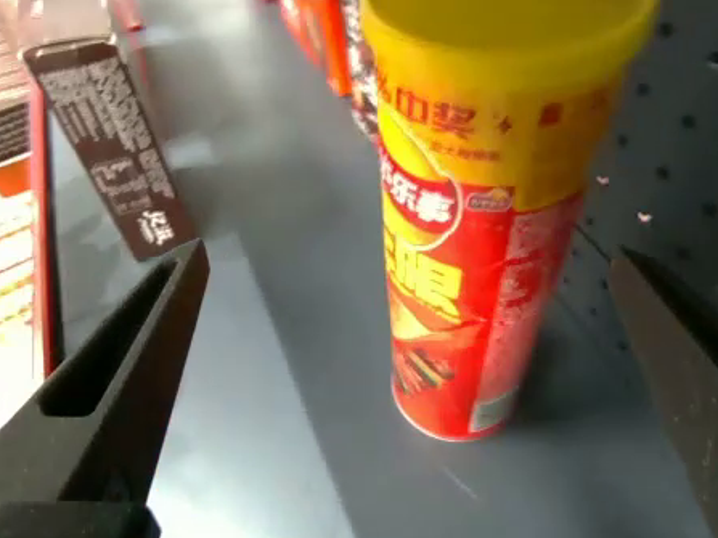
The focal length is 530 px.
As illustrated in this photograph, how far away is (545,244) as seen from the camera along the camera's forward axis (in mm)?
174

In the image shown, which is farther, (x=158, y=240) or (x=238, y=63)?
(x=238, y=63)

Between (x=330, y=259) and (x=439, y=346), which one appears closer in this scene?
(x=439, y=346)

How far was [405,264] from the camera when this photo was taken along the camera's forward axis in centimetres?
19.6

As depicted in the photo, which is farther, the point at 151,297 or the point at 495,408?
the point at 495,408

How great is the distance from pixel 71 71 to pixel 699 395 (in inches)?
12.11

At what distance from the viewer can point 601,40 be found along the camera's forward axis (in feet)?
0.400

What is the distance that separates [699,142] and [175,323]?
21.0 cm

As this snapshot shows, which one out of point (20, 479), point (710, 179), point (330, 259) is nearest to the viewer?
point (20, 479)

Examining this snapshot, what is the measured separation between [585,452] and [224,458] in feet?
0.643

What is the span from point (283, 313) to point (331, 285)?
39mm

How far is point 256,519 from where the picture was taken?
272 mm

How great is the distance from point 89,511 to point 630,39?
0.142 m

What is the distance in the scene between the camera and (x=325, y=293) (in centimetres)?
36.4

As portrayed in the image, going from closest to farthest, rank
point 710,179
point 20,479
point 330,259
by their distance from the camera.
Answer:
point 20,479, point 710,179, point 330,259

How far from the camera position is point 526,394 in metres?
0.294

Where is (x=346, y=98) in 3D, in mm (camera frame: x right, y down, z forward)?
(-11, -163, 508)

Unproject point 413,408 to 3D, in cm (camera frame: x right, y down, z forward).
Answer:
(3.0, 7.4, 27.6)

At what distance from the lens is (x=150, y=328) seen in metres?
0.093

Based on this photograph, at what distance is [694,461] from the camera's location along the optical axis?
9.0 cm

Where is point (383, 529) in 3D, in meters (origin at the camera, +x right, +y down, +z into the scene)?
(0.012, 0.128, 0.256)

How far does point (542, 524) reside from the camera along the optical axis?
25.0cm
